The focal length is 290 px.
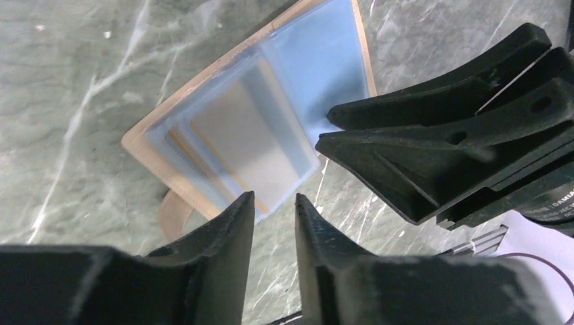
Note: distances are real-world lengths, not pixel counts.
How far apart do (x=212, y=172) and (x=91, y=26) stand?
0.312 feet

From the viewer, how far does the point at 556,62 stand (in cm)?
13.7

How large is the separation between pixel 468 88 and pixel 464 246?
1.620 feet

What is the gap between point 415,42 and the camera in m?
0.239

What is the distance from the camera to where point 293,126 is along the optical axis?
20.1cm

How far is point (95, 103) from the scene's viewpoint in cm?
13.5

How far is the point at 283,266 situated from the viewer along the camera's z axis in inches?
10.53

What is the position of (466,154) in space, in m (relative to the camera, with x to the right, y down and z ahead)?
(0.091, -0.005, 0.146)

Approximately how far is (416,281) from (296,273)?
26.8 cm

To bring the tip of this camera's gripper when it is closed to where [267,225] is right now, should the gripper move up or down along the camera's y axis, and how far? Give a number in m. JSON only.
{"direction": "down", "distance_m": 0.031}

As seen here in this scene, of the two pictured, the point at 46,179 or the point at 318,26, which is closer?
the point at 46,179

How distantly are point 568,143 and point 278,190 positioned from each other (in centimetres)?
15.8

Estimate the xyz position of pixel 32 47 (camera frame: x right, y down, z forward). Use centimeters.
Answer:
(-10.2, -4.7, 11.6)

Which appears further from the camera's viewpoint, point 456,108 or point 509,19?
point 509,19

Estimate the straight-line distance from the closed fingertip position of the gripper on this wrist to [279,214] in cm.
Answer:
9.0

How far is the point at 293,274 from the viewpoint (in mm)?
281

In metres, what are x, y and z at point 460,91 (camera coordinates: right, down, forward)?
(0.100, -0.042, 0.167)

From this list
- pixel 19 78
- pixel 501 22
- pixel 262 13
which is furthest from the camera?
pixel 501 22

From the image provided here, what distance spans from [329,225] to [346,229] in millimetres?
210

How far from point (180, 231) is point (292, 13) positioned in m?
0.152

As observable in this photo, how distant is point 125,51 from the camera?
13.3 cm

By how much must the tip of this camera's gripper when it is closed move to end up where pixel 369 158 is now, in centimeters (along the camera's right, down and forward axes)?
(5.6, -2.1, 2.6)

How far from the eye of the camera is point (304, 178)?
0.745ft

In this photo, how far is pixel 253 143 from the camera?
19.0 cm

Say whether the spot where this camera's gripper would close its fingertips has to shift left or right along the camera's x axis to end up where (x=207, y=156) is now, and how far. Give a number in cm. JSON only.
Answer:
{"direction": "left", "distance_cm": 4.2}

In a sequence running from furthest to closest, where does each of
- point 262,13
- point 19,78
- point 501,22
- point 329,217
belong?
point 501,22 → point 329,217 → point 262,13 → point 19,78

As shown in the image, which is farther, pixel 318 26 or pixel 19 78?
pixel 318 26
